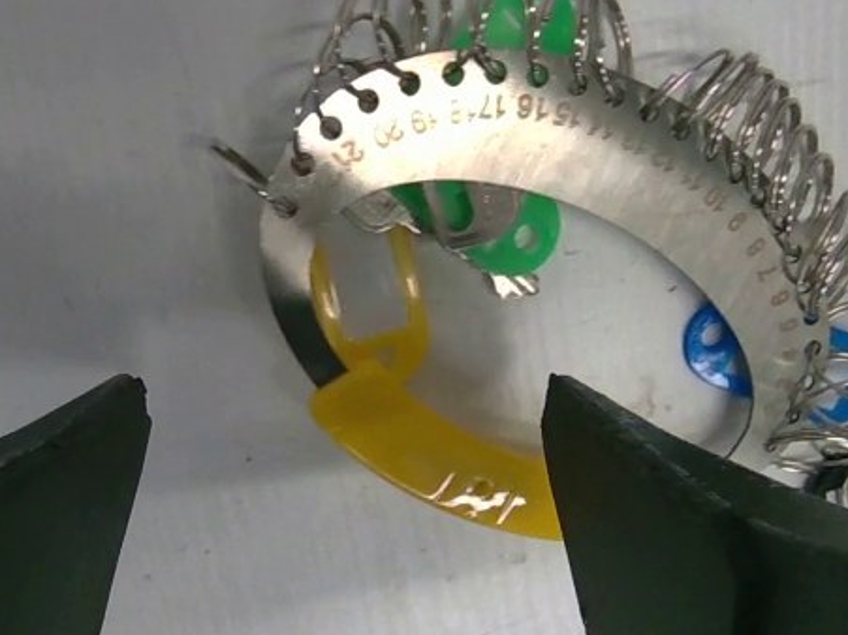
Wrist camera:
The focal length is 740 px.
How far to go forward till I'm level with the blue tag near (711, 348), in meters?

0.018 m

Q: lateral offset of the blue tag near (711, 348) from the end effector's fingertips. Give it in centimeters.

8.3 cm to the right

